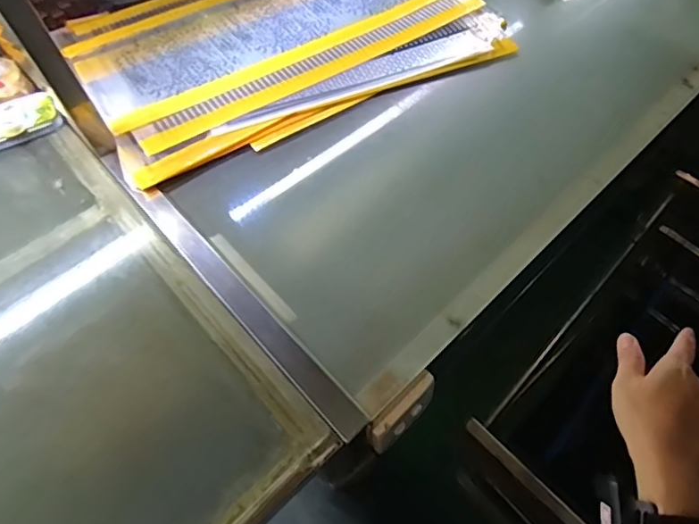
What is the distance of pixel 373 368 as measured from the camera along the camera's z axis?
0.551 m

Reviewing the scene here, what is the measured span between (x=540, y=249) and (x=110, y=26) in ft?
2.436

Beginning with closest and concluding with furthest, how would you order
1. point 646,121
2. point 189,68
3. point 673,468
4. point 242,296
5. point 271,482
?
point 673,468, point 271,482, point 242,296, point 646,121, point 189,68

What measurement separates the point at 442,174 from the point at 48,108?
0.536m

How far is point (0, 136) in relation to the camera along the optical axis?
2.268 ft

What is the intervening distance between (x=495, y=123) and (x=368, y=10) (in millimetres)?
309

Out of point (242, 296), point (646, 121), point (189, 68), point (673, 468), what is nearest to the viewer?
point (673, 468)

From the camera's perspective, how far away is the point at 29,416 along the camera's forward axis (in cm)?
56.4

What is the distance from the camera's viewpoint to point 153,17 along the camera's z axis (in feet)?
2.761

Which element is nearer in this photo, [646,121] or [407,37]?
[646,121]

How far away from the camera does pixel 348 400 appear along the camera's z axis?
0.531 metres

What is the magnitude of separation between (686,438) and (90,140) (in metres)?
0.731

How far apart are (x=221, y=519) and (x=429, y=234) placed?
1.241ft

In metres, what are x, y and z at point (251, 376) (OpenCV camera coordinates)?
(-0.094, 0.112, 0.548)

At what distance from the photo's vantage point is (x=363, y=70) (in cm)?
75.4

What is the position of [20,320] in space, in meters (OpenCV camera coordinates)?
(-0.483, 0.079, 0.846)

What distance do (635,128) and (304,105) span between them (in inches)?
18.85

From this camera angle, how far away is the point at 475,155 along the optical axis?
71.9 cm

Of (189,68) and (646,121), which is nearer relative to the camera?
(646,121)

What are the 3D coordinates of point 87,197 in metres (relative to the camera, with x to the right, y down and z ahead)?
(-0.314, -0.083, 0.663)

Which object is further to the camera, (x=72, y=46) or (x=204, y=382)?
(x=72, y=46)

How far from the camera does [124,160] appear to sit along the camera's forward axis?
68.3 centimetres

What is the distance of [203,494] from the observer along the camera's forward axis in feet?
1.646
